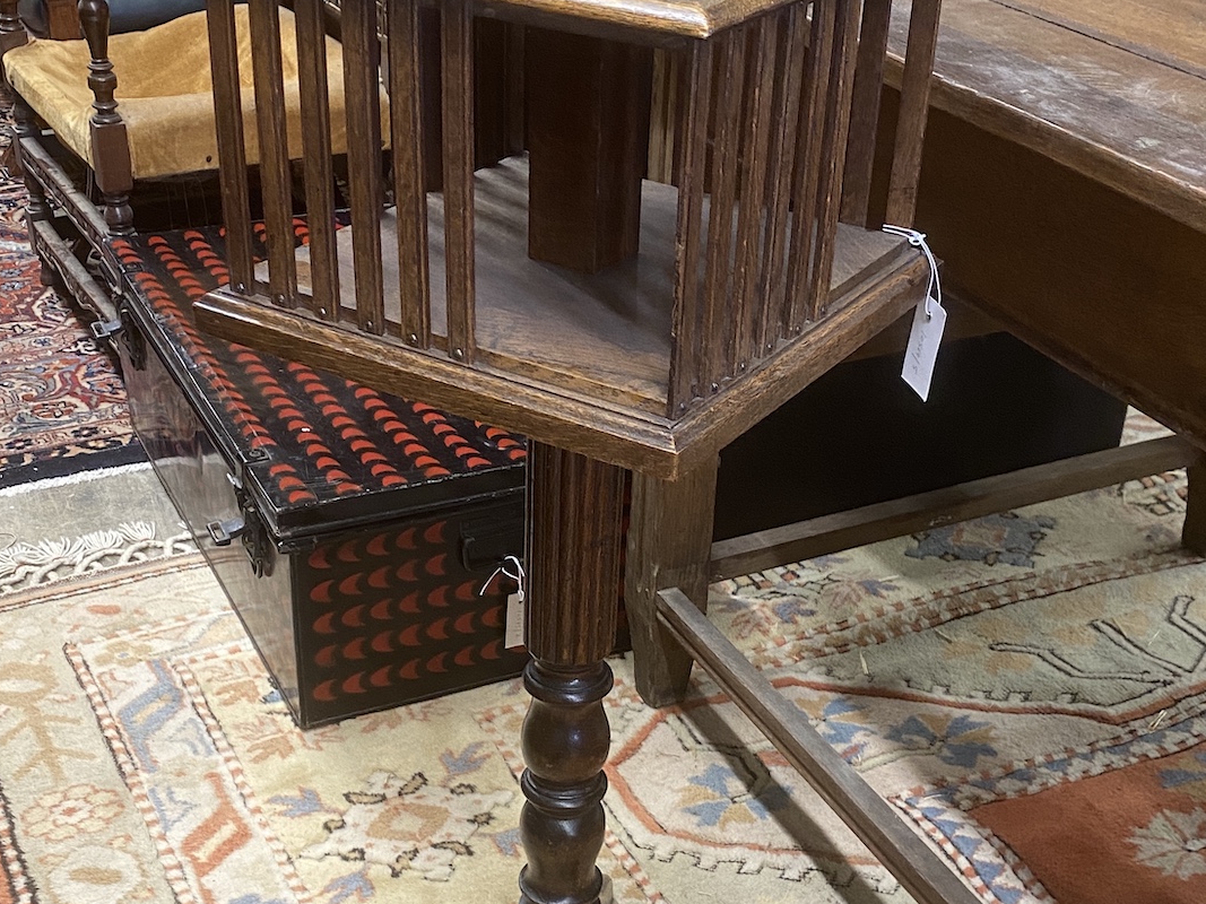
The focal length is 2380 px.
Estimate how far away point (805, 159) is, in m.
1.507
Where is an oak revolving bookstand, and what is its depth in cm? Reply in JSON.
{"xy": [574, 284], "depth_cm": 156.8}
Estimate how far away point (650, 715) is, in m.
2.706
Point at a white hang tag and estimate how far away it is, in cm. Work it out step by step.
Location: (922, 320)
Endpoints: (921, 232), (925, 400)
Apparent size = sqrt((925 - 921)^2 + (400 - 232)^2) = 168 px
Real size: about 12.2 cm
Depth = focal length * real size / apparent size = 2380 * 12.2 / 168 = 172.8 cm
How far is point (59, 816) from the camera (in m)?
2.462
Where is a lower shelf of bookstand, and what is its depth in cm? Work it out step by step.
Location: (567, 305)
Endpoints: (200, 310), (920, 290)
Apparent size = sqrt((920 - 200)^2 + (310 - 290)^2) = 720 px
Real size: about 46.9 cm
Depth = focal length * real size / apparent size = 2380 * 46.9 / 720 = 155.0 cm
